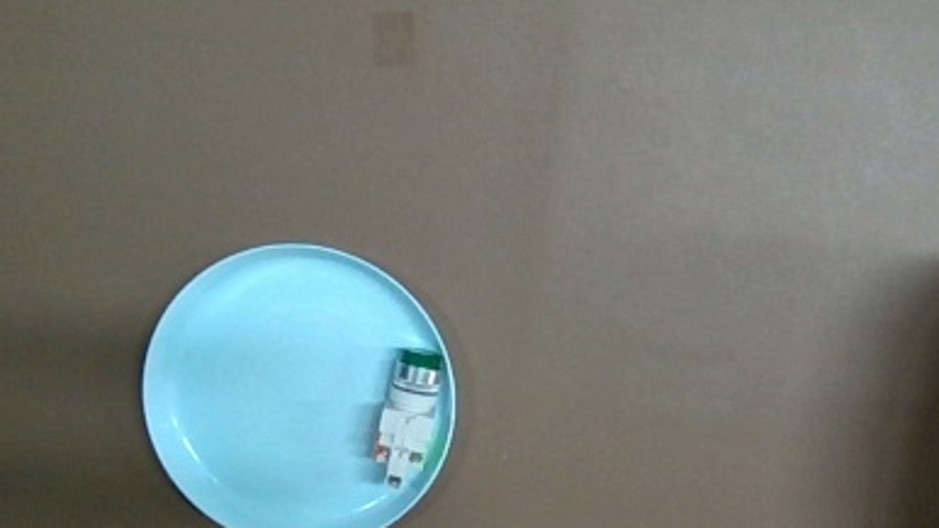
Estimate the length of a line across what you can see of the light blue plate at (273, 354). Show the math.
Actual size ≈ 18.5 cm
Edge pixels: (144, 396), (453, 396)
Size in pixels = 453 - 144 = 309 px
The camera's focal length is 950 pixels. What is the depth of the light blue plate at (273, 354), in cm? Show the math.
Distance from the camera = focal length × actual size / size in pixels = 950 × 18.5 / 309 = 56.9 cm
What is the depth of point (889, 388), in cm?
58.3
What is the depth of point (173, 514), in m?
0.590
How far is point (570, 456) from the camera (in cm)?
58.7
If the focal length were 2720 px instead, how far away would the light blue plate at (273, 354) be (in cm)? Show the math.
Distance from the camera = focal length × actual size / size in pixels = 2720 × 18.5 / 309 = 162.8 cm
